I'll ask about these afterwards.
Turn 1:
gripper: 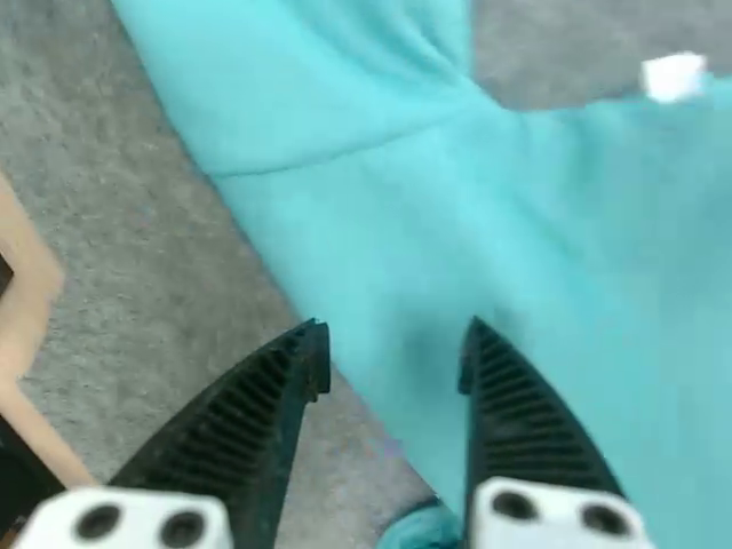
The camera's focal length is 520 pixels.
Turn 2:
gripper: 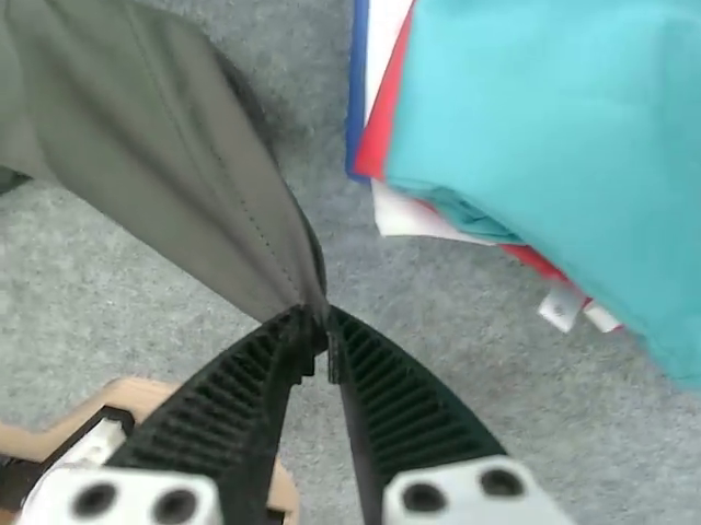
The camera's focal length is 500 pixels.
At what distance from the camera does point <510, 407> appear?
263 mm from the camera.

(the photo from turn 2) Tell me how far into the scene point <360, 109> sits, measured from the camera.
Roughly 184 mm from the viewpoint.

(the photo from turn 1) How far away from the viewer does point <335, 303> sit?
Somewhere near 180 mm.

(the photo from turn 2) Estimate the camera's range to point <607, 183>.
Depth: 132 mm.

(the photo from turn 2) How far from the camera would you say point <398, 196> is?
About 172 mm.

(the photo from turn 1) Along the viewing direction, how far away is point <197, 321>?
The depth is 191 mm.

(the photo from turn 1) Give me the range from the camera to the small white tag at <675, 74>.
Estimated at 145 mm.

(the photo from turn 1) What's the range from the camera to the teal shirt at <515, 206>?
Somewhere near 165 mm.

